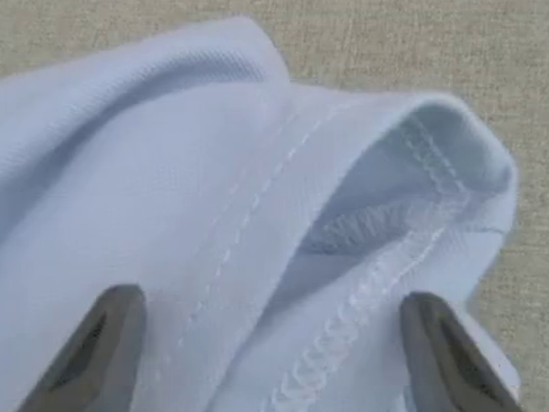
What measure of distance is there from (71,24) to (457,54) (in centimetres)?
14.2

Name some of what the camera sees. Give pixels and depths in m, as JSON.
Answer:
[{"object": "stitched hem", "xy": [328, 340], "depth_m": 0.113}]

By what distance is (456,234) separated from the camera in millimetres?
124

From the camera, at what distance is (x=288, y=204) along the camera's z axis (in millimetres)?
109

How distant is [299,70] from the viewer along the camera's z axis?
21.3 cm

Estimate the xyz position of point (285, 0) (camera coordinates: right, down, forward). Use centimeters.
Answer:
(0.4, -7.0, 22.9)

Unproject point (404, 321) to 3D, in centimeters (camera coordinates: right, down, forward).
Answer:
(2.2, 1.9, 10.7)

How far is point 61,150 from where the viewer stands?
0.145m

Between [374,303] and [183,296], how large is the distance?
0.112ft

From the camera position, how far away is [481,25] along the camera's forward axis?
0.672 feet

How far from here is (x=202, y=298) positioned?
0.366ft

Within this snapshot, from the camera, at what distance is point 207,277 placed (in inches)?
4.38

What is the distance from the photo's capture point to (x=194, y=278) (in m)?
0.111
